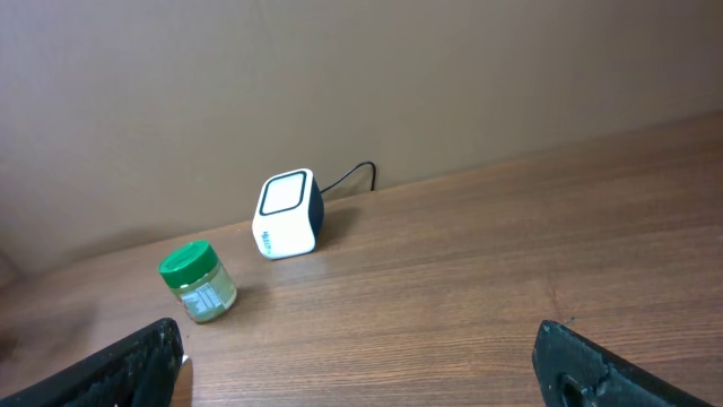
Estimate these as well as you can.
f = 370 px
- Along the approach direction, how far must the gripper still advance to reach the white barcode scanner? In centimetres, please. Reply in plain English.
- Roughly 40.0 cm.
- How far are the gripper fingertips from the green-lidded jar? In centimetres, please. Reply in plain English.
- 38.7 cm in a straight line.
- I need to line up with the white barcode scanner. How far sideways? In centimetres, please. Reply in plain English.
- Looks like 10.0 cm to the left.
